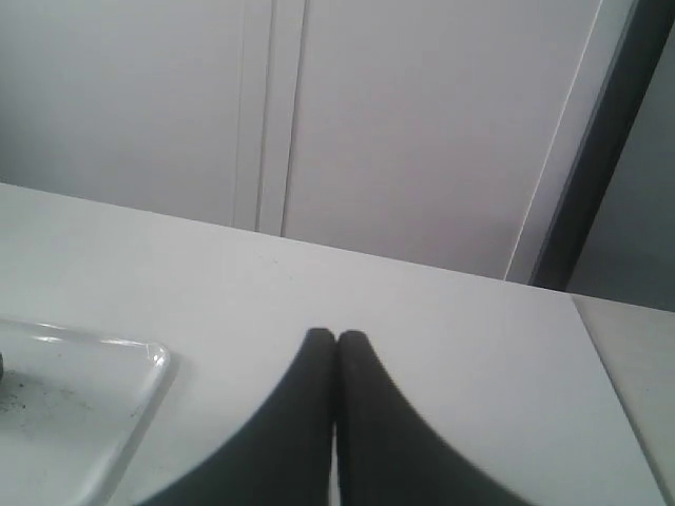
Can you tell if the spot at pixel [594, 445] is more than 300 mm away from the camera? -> Yes
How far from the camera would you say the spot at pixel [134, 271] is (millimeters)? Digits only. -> 667
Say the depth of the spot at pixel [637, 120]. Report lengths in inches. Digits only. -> 33.8
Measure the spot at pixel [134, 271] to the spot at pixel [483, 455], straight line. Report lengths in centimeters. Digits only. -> 46.1
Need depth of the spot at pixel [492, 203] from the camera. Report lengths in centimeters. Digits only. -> 96.5
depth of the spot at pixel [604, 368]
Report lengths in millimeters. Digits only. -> 599
